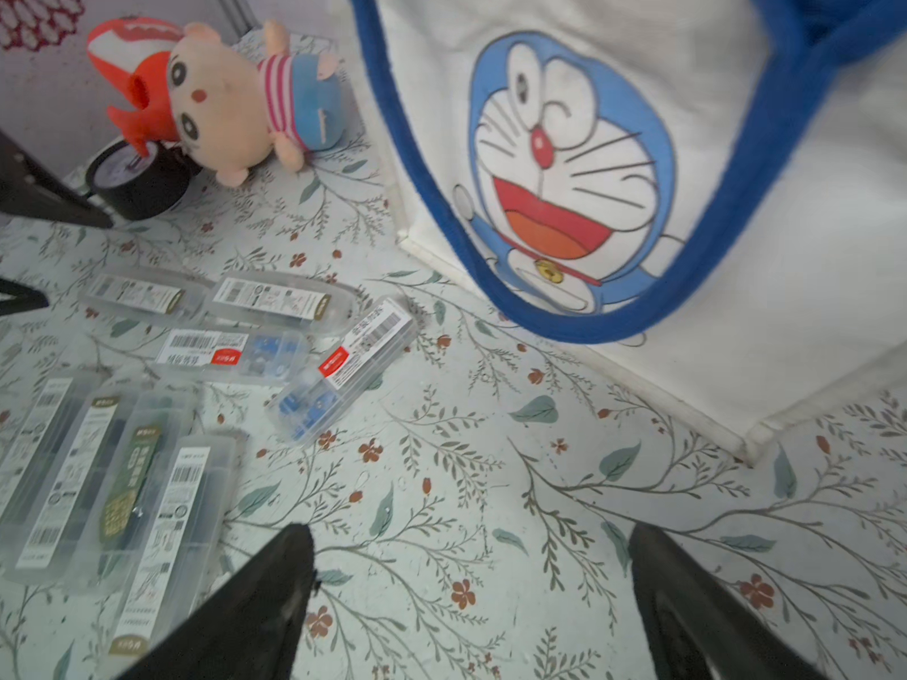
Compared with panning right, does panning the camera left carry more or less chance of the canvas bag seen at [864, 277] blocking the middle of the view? less
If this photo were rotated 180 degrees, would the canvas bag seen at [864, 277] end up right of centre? no
